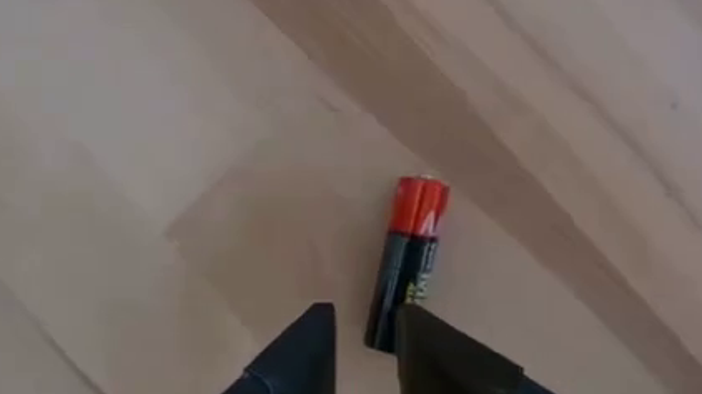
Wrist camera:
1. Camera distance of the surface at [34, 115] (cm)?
15.3
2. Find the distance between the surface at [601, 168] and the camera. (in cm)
16.1
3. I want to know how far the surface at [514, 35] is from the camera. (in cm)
16.0
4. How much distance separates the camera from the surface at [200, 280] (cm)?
15.5
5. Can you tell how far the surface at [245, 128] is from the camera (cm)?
15.6
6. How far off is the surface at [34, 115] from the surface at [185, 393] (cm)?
9.3
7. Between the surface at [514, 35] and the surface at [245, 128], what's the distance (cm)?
8.1
